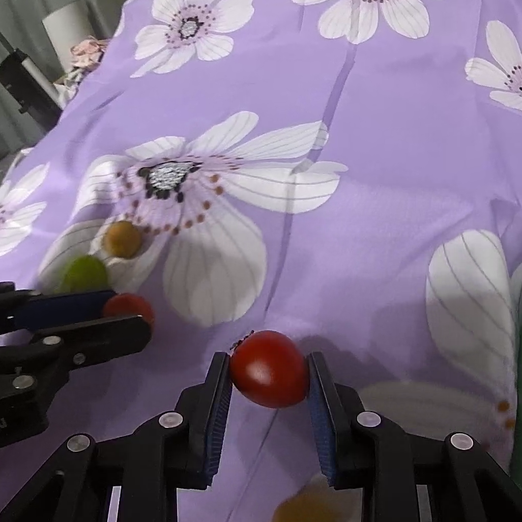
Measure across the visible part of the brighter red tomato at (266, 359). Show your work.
True size ≈ 2.8 cm
Edge pixels: (261, 332), (276, 408)
Apparent size = √((276 - 261)² + (408 - 332)²) = 77 px
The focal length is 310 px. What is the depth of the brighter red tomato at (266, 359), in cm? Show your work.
Depth = focal length · true size / apparent size = 310 · 2.8 / 77 = 11.3 cm
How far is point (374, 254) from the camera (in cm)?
16.7
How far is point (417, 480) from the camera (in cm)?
6.1
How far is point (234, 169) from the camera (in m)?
0.20
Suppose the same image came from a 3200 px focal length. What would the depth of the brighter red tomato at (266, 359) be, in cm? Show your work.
Depth = focal length · true size / apparent size = 3200 · 2.8 / 77 = 116.4 cm
